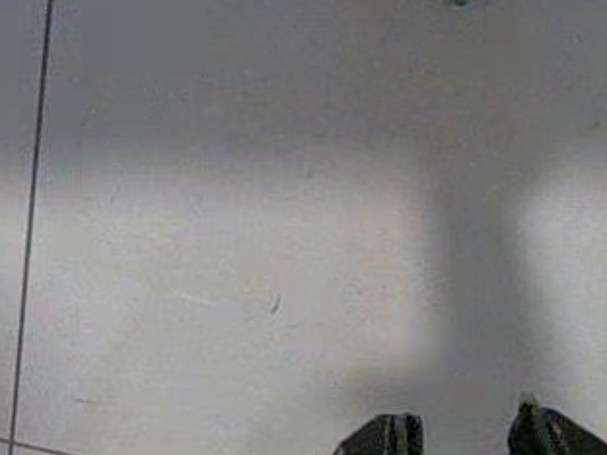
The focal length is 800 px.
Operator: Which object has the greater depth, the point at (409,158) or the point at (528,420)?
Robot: The point at (409,158) is further.
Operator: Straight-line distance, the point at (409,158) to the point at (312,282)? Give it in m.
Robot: Approximately 0.117 m.
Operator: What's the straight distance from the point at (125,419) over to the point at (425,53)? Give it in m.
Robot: roughly 0.374 m
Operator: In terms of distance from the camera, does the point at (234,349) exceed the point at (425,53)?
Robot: Yes
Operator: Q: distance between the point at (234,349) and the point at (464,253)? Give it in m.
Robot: I get 0.192 m.
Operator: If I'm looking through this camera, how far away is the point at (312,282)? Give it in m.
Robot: It's roughly 0.583 m from the lens.
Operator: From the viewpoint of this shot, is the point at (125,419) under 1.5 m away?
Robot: Yes
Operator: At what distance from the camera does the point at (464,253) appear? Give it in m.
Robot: Depth: 0.562 m.
